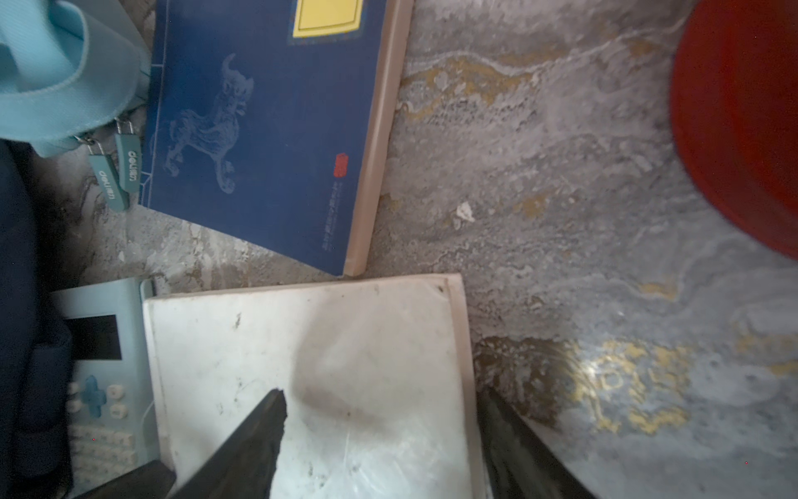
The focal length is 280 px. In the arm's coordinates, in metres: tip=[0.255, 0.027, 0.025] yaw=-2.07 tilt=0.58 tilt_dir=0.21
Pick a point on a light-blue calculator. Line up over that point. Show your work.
Light-blue calculator: pixel (108, 367)
Where the gripper would land: (376, 403)
Gap right in the picture ≈ -0.156 m
Gap up in the picture ≈ -0.015 m, ignoring height (the point only appears above the landing spot because of the viewpoint)
Picture right, in the arm's axes = (cos(yaw), sin(yaw)) = (cos(-2.07), sin(-2.07)) = (-0.479, -0.878)
Picture up, in the arm's axes = (-sin(yaw), cos(yaw)) = (0.878, -0.479)
Move = gap right × picture right + gap up × picture up = -0.156 × (-0.479, -0.878) + (-0.015) × (0.878, -0.479) = (0.062, 0.144) m
Target = tip + move = (0.255, 0.027) + (0.062, 0.144) = (0.317, 0.171) m
Length of the move = √(0.062² + 0.144²) = 0.157 m
Lined up before moving (within 0.02 m)? 0.157 ≥ 0.02, so no
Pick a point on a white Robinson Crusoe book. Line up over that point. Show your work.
White Robinson Crusoe book: pixel (323, 367)
Where the gripper would land: (376, 403)
Gap right in the picture ≈ -0.018 m
Gap up in the picture ≈ 0.011 m
Picture right, in the arm's axes = (cos(yaw), sin(yaw)) = (cos(-2.07), sin(-2.07)) = (-0.479, -0.878)
Picture up, in the arm's axes = (-sin(yaw), cos(yaw)) = (0.878, -0.479)
Move = gap right × picture right + gap up × picture up = -0.018 × (-0.479, -0.878) + 0.011 × (0.878, -0.479) = (0.018, 0.011) m
Target = tip + move = (0.255, 0.027) + (0.018, 0.011) = (0.273, 0.038) m
Length of the move = √(0.018² + 0.011²) = 0.021 m
Lined up before moving (within 0.02 m)? 0.021 ≥ 0.02, so no
